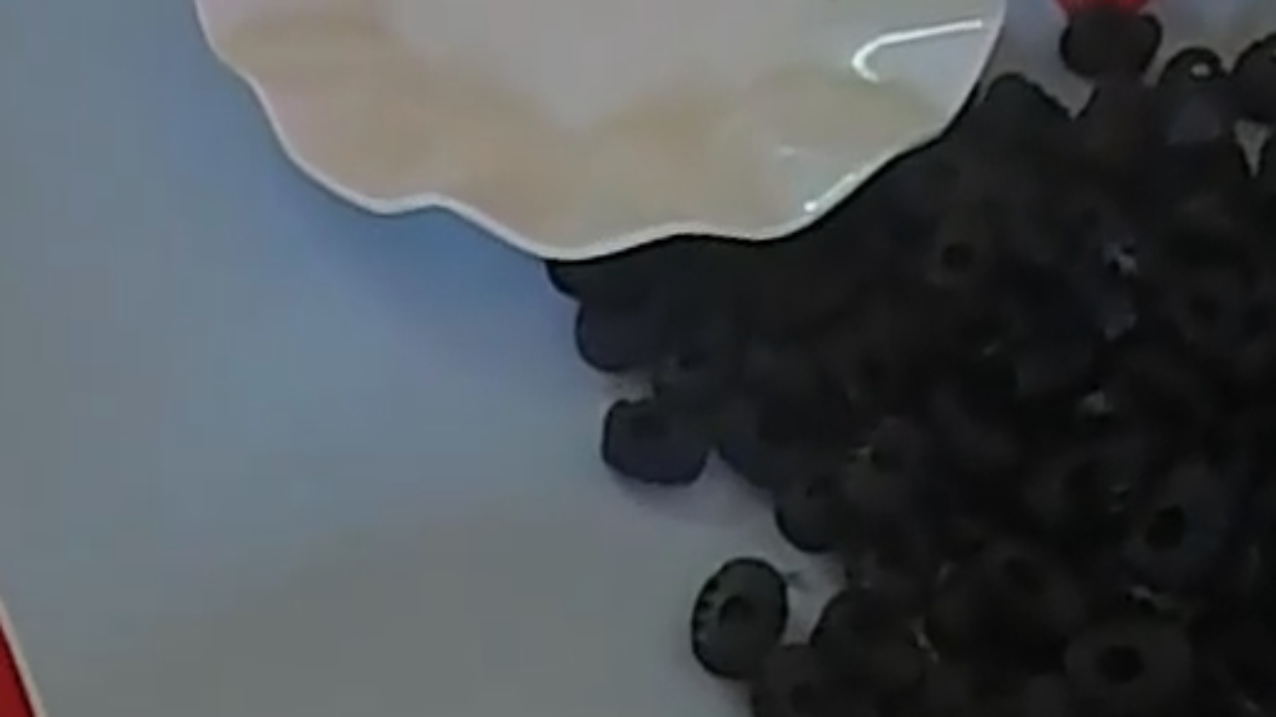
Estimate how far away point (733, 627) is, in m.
0.33
